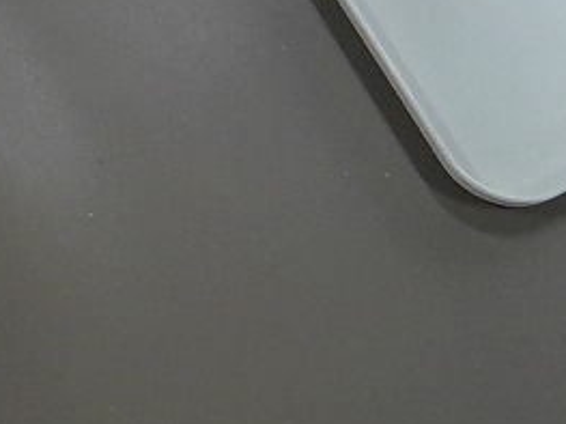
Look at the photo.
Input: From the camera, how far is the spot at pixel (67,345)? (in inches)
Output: 14.9 inches
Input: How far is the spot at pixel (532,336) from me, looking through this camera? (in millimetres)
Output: 416 millimetres
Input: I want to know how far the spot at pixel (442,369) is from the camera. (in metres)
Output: 0.403 metres
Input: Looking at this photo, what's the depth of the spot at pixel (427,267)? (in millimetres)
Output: 418 millimetres
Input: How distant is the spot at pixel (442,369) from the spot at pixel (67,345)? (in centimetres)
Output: 14.7 centimetres
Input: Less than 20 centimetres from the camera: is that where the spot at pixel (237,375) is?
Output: No
